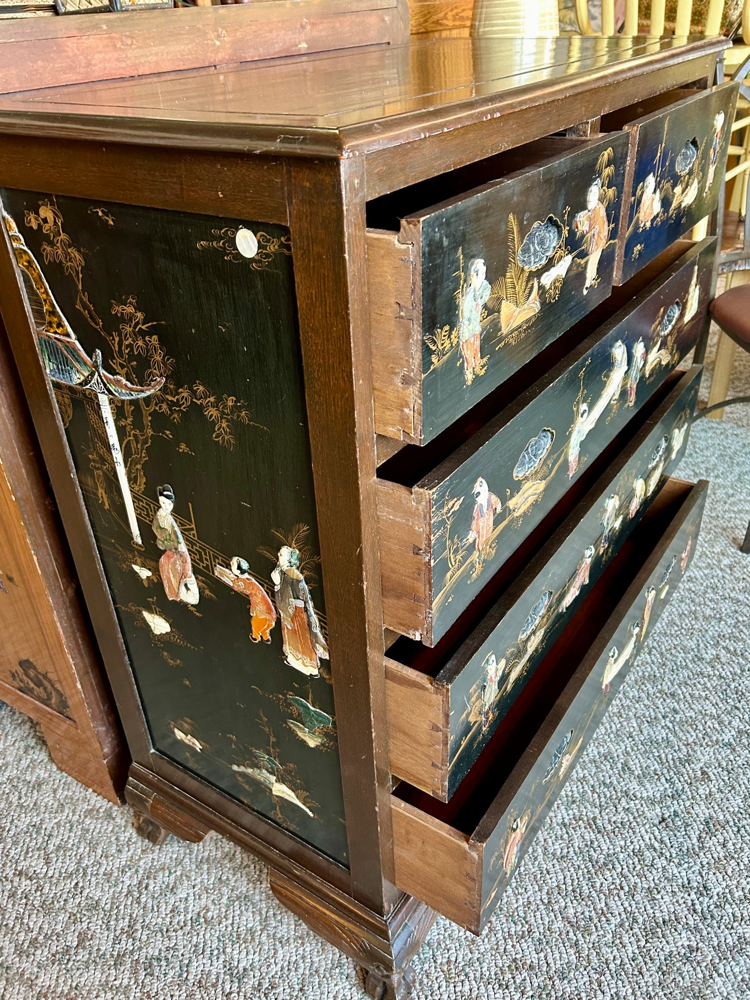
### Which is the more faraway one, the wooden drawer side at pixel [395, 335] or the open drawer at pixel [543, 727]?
The open drawer

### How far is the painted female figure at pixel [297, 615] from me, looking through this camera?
103.6cm

